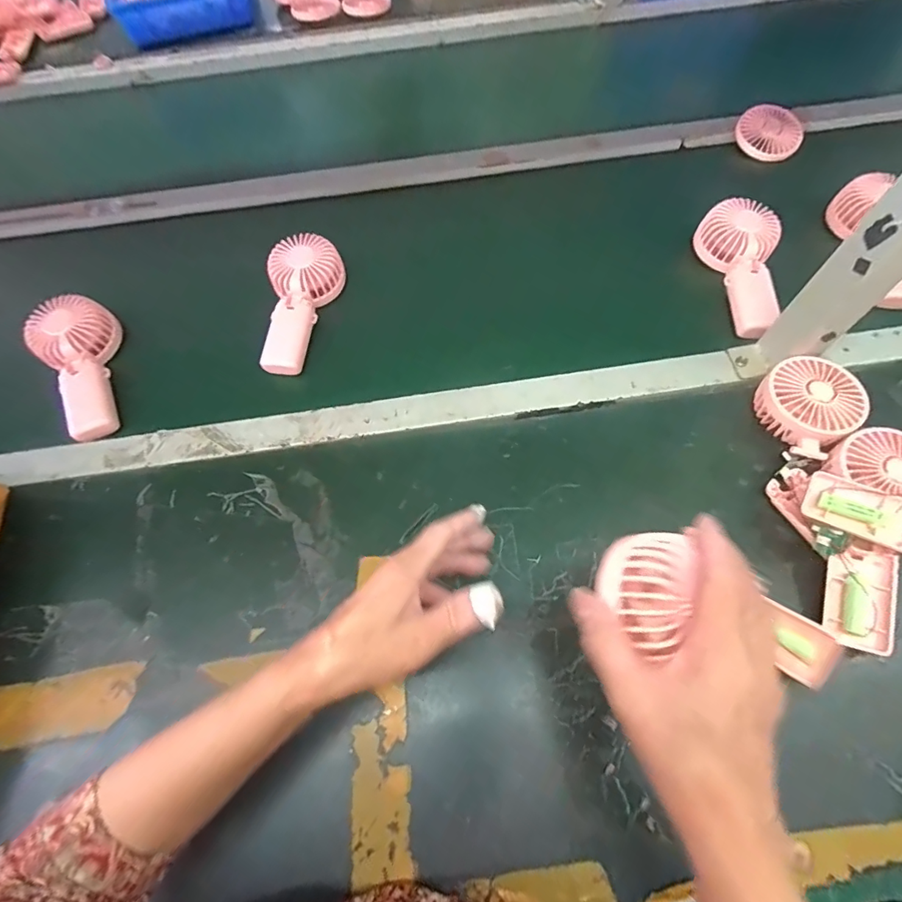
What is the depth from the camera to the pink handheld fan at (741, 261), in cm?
53.7
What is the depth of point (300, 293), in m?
0.52
